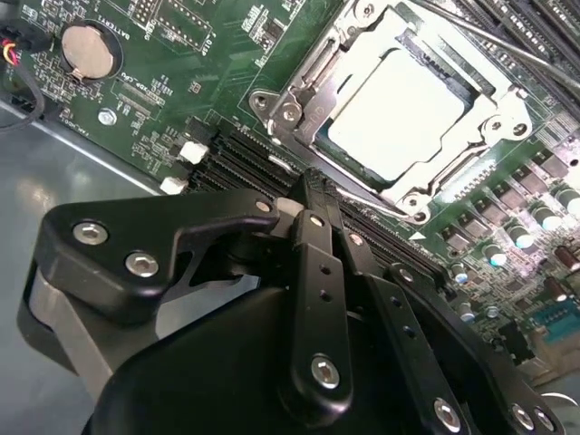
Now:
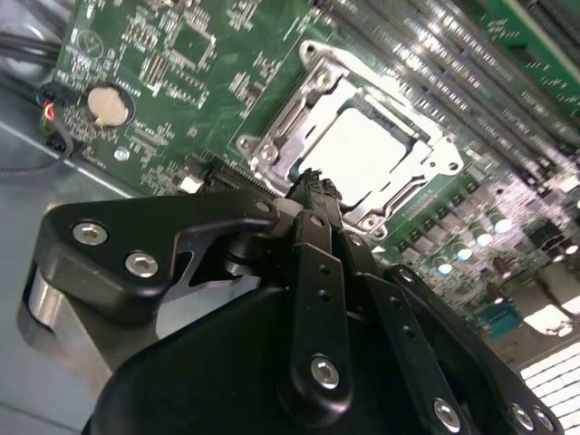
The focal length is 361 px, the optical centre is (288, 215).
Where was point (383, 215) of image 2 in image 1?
[428, 192]
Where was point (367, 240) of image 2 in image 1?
[405, 225]
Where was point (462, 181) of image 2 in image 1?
[528, 150]
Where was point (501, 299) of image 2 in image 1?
[565, 296]
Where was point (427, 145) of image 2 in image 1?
[491, 101]
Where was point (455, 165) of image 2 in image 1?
[523, 127]
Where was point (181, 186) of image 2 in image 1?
[181, 153]
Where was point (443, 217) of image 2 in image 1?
[502, 194]
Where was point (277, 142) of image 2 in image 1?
[301, 98]
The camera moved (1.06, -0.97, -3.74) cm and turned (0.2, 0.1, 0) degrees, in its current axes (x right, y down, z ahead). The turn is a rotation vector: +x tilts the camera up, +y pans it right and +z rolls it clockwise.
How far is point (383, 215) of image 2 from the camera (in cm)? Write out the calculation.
In image 1: (428, 192)
Lens distortion: small
Corrected for the turn = (428, 192) rotated by (-0.2, -0.1, 0) degrees = (427, 193)
Parallax in x = 427 - 383 = 44 px
Pixels from centre = 427 - 288 = 139 px
Depth = (focal length * move right - pixels from centre * move ahead) / parallax = (361 * 1.06 - 139 * (-3.74)) / 44 = (382.66 - (-519.86)) / 44 = 902.52 / 44 = 20.5 cm
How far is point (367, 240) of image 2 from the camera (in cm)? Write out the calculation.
In image 1: (405, 225)
Lens distortion: small
Corrected for the turn = (405, 225) rotated by (-0.2, -0.1, 0) degrees = (404, 226)
Parallax in x = 404 - 367 = 37 px
Pixels from centre = 404 - 288 = 116 px
Depth = (focal length * move right - pixels from centre * move ahead) / parallax = (361 * 1.06 - 116 * (-3.74)) / 37 = (382.66 - (-433.84)) / 37 = 816.5 / 37 = 22.1 cm
